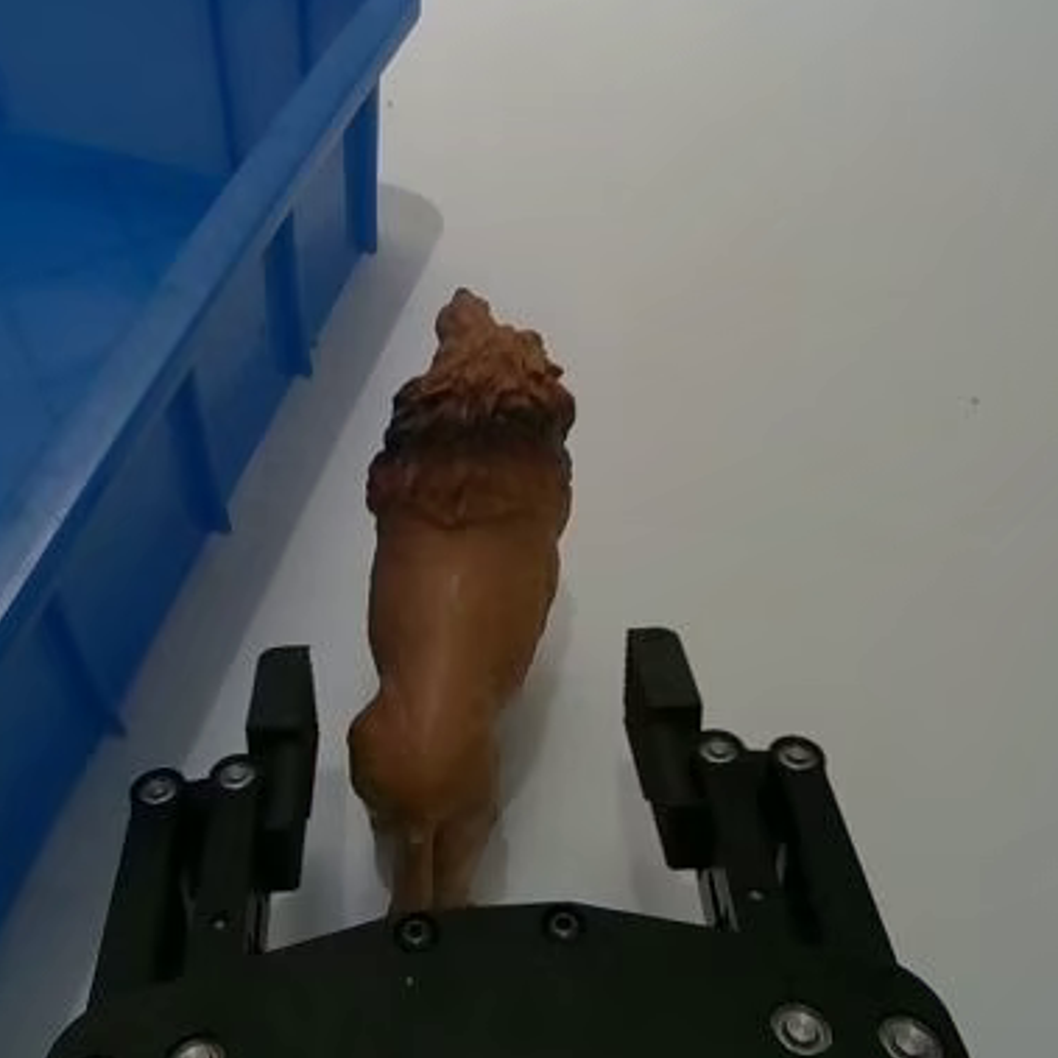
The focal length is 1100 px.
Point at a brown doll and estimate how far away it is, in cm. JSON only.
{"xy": [473, 495], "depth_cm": 17.1}
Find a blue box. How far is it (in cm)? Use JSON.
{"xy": [18, 157], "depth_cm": 30.5}
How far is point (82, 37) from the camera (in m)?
0.284
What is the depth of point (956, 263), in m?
0.303
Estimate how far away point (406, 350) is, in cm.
27.2
